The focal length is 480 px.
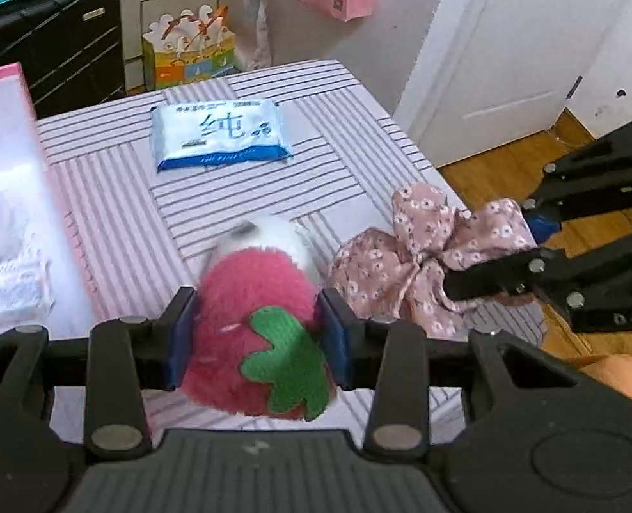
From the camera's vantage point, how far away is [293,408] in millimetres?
143

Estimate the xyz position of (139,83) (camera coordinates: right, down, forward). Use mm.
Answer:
(-527, -517, 1301)

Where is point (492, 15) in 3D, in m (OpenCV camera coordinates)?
(0.409, -0.512, 0.909)

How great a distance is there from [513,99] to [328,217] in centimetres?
115.8

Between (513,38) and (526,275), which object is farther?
(513,38)

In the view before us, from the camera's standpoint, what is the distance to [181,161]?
1.306 ft

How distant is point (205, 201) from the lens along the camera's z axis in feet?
1.30

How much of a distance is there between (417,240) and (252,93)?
1.065 ft

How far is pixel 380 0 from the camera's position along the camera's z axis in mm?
906

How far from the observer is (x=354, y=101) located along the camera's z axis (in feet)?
1.69

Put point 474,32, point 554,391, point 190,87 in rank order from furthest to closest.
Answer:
point 474,32
point 190,87
point 554,391

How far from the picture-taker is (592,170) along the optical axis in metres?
0.22

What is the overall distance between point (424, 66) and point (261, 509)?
103.3 centimetres

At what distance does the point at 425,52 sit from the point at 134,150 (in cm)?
71.8

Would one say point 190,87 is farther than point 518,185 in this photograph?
No

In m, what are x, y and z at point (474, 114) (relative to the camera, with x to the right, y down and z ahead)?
(0.455, -0.383, 1.255)

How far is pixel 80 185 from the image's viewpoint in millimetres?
373

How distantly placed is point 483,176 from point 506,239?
1.37m

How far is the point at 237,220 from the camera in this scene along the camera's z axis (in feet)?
1.30

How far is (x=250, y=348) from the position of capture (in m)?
0.14

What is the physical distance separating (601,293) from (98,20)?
973 millimetres

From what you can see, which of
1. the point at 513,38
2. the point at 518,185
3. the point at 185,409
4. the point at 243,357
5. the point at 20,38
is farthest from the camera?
the point at 518,185

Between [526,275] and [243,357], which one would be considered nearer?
[243,357]
